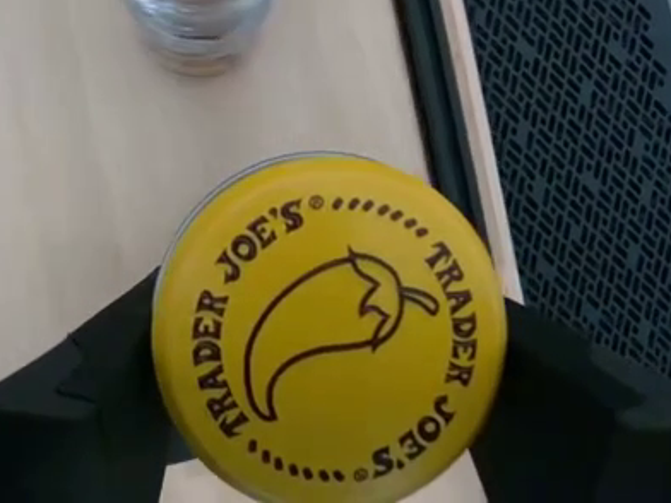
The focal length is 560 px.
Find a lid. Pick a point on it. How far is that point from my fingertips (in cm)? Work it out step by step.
Where the fingertips would meet: pixel (314, 294), depth: about 10.9 cm
Lid: pixel (329, 320), depth: about 7.2 cm
Forward = object depth - fingertip depth = 7.2 - 10.9 = -3.7 cm
Right of the fingertips: about -0.2 cm
Down from the fingertips: about -0.3 cm
Total distance = sqrt(forward^2 + right^2 + down^2) = sqrt((-3.7)^2 + (-0.2)^2 + (-0.3)^2) = 3.7 cm
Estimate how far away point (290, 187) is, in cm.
7.3
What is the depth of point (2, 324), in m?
0.174
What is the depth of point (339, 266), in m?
0.072
